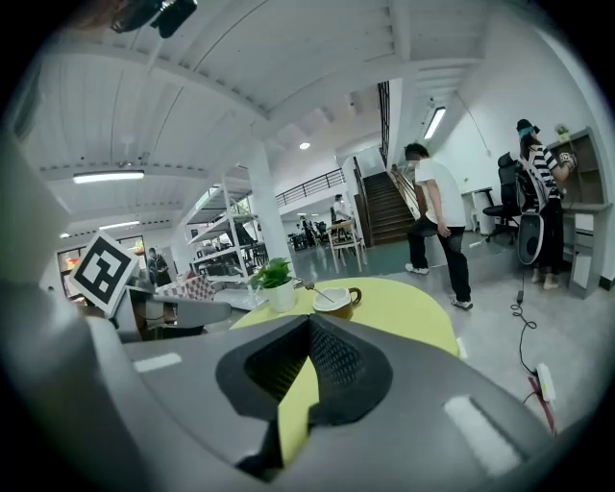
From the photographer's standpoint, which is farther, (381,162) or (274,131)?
(381,162)

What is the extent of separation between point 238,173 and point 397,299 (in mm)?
7264

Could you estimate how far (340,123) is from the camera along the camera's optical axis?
5.653 m

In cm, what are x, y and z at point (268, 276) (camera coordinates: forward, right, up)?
(44.6, -13.1, -10.3)

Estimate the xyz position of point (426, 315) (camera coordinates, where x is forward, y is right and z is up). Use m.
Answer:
(0.242, 0.248, -0.153)

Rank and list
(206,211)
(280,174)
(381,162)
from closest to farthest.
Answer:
(206,211), (381,162), (280,174)

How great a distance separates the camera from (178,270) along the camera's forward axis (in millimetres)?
4157

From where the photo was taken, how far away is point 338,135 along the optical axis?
5.999 m

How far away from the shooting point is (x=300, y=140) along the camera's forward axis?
6.597 meters

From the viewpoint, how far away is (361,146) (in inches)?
232.80

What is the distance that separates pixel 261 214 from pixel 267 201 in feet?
0.677

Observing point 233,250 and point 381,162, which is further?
point 381,162

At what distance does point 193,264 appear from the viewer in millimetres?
2564

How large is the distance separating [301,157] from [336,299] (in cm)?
829.0

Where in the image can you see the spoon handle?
(312, 287)

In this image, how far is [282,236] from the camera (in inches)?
80.96

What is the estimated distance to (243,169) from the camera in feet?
19.558

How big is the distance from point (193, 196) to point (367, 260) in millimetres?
4207

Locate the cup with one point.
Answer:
[335,302]
